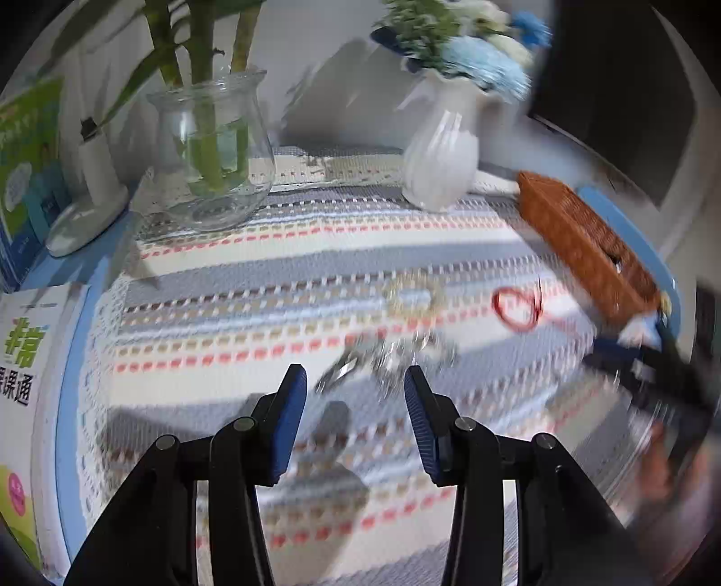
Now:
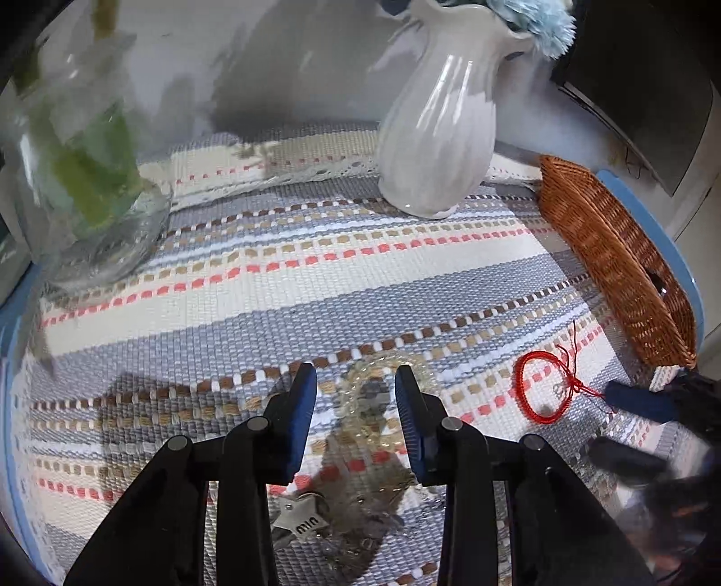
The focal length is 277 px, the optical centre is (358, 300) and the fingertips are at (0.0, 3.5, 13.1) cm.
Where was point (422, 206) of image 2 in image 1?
[431, 203]
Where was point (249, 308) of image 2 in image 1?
[329, 249]
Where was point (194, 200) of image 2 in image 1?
[277, 189]
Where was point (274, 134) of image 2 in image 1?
[330, 152]
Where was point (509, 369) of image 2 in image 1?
[490, 295]
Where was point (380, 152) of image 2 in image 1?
[403, 168]
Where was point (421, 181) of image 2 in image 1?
[430, 187]
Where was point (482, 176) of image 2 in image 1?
[472, 186]
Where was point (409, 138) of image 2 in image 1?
[422, 160]
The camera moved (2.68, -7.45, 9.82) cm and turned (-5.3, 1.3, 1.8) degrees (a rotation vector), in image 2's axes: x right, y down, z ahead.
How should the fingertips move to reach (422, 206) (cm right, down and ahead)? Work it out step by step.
Same point in image 1: (431, 203)
Lens distortion: too large to triangulate
Depth ≈ 20.5 cm
Right of the camera ≈ 5.1 cm
Down from the camera ≈ -7.3 cm
From the fingertips = (right, down, depth) - fingertips = (5.1, -7.3, 20.5) - (0.0, 3.5, 13.1) = (5.1, -10.8, 7.4) cm
Between the fingers? no
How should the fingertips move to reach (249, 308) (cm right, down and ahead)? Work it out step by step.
Same point in image 1: (329, 249)
Lens distortion: small
With the camera's turn undone = (329, 249) rotated by (5.3, -1.3, -1.8) degrees = (320, 223)
Shift in y = 223 - 308 = -85 px
Pixels from centre = 223 - 300 = -77 px
Depth = (focal length × move down - pixels from centre × move ahead) / shift = (277 × (-7.45) - (-77) × 9.82) / (-85) = (-2063.65 - (-756.14)) / (-85) = -1307.51 / (-85) = 15.4 cm
Right of the camera ≈ -6.3 cm
Down from the camera ≈ 0.5 cm
From the fingertips = (right, down, depth) - fingertips = (-6.3, 0.5, 15.4) - (0.0, 3.5, 13.1) = (-6.3, -3.0, 2.3) cm
Between the fingers? no
